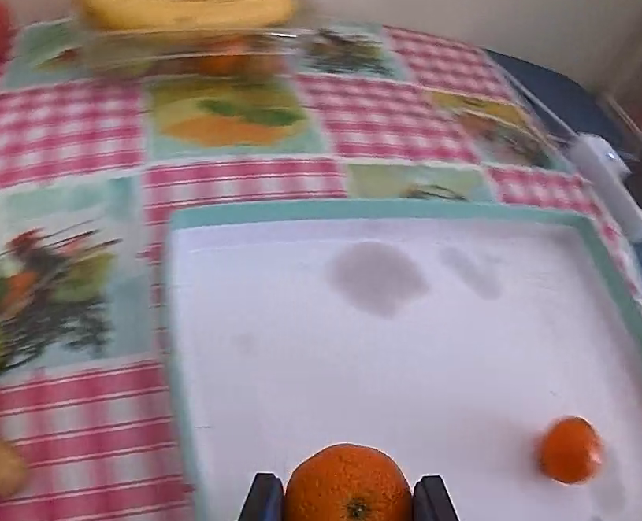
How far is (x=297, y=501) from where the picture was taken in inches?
4.19

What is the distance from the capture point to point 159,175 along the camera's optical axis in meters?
0.27

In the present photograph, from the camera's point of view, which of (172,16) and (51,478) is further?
(172,16)

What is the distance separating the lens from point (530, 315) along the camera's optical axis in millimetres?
280

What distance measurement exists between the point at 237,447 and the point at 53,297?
11.9cm

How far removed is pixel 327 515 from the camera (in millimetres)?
101

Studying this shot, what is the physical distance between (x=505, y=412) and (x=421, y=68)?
0.35 metres

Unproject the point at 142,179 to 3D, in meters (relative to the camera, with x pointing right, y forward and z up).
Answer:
(-0.102, 0.266, 0.050)

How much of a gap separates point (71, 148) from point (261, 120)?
0.13 meters

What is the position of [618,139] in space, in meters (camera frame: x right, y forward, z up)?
(0.371, 0.523, 0.173)

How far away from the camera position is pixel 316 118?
13.23 inches

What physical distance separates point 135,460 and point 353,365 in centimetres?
11.1

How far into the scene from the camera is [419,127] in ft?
1.18

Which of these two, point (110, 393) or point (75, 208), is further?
point (75, 208)

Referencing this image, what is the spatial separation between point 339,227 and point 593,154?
29.6cm

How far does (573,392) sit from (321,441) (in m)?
0.16

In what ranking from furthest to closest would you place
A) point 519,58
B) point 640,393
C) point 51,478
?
point 519,58, point 640,393, point 51,478

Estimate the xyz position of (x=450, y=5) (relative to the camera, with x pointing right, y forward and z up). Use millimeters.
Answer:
(140, 488, 301)

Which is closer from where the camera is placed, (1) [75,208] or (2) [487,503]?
(2) [487,503]

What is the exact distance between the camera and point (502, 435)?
0.736ft

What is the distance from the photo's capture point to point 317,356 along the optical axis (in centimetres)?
22.6

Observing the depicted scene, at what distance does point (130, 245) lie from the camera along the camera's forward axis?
0.796 feet

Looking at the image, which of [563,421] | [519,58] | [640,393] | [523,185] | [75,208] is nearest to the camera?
[563,421]
